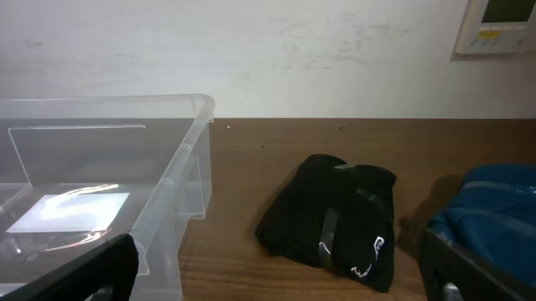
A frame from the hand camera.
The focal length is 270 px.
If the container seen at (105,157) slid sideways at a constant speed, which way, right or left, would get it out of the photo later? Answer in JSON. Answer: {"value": "right"}
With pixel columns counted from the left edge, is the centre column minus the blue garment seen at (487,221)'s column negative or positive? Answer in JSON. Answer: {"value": "negative"}
